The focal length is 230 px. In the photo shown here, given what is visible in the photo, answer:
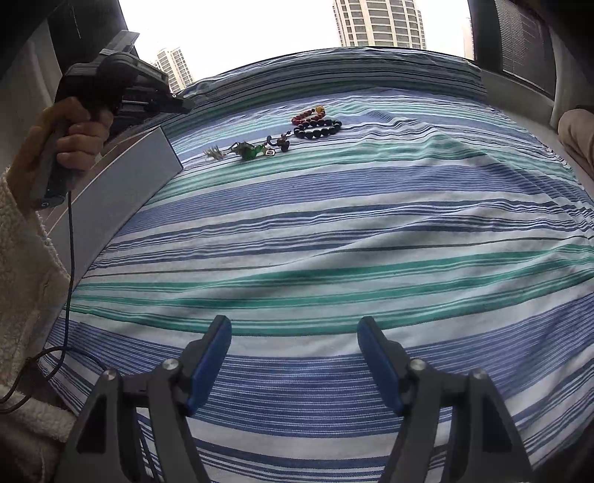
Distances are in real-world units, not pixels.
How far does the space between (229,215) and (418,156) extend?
23.9 centimetres

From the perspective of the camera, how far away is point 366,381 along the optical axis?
0.375 ft

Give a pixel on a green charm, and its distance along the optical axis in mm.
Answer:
(253, 151), 316 mm

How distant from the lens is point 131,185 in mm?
294

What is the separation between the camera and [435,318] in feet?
0.407

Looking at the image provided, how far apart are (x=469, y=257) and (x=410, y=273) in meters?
0.057

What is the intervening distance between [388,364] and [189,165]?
1.408 ft

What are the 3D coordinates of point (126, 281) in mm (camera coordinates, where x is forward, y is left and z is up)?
(217, 198, -30)

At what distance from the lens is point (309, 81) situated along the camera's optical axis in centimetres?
48.2

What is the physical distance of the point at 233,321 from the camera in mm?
159

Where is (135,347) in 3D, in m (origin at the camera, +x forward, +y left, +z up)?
(0.160, 0.145, -0.083)

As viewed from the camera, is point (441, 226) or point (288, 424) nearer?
point (288, 424)

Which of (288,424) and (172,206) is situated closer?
(288,424)

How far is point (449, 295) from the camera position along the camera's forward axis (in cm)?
13.1

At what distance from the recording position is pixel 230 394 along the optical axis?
0.406 feet

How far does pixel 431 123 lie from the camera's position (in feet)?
0.965

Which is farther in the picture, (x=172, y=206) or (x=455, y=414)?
(x=172, y=206)

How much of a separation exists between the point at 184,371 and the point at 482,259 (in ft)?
0.678
